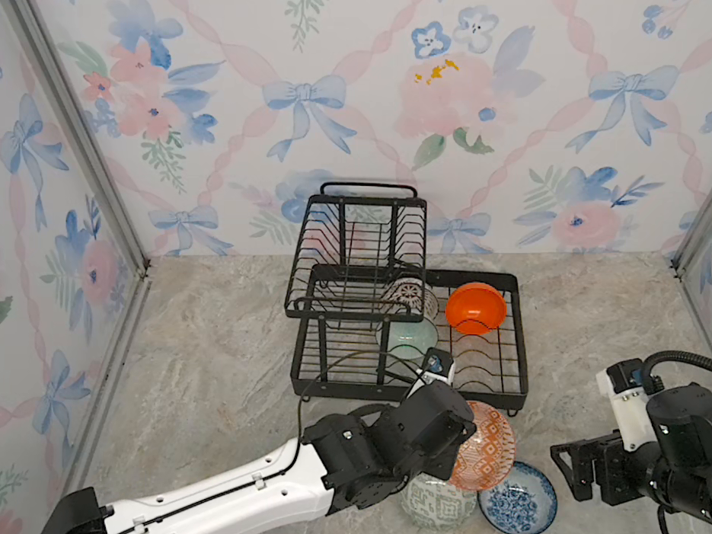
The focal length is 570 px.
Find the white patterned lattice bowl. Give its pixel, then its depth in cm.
(403, 302), 80.5 cm
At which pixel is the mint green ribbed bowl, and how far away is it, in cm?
(409, 341), 106.4 cm
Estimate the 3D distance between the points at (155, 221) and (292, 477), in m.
0.864
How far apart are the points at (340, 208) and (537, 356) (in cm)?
45.9
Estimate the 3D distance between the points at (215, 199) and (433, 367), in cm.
69.4
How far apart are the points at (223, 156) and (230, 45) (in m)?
0.210
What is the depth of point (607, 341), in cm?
110.6
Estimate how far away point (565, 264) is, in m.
1.230
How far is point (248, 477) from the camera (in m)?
0.484
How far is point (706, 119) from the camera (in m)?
1.018
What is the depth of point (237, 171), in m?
1.093
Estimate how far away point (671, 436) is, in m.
0.502
